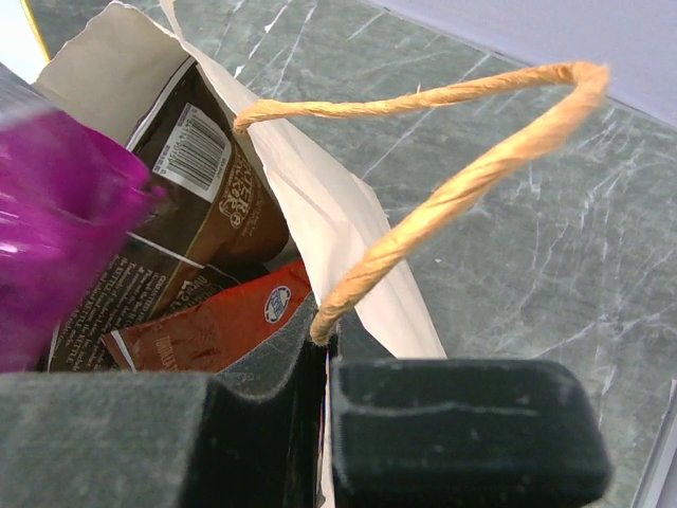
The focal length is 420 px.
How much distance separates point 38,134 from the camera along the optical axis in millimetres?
130

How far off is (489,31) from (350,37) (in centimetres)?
17.4

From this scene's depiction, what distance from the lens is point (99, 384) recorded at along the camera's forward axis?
33 millimetres

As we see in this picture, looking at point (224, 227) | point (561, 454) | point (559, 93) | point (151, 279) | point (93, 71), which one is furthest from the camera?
point (559, 93)

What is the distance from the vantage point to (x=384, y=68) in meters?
0.524

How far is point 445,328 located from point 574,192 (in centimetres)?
21.6

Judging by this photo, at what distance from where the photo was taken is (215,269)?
0.767 feet

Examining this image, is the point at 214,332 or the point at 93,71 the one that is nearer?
the point at 93,71

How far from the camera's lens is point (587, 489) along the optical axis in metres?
0.028

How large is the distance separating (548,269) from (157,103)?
1.343ft

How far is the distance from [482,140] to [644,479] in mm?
384

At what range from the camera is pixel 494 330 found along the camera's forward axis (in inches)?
17.17

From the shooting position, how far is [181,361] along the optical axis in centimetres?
20.4

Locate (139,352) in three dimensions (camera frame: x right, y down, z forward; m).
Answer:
(-0.098, 0.048, 0.195)

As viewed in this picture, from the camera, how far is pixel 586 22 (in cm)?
43.3

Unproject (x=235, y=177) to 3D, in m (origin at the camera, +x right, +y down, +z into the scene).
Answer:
(-0.062, -0.041, 0.232)

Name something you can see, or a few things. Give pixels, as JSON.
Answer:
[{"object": "twisted handle", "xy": [444, 201]}]

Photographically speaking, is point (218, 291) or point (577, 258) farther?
point (577, 258)
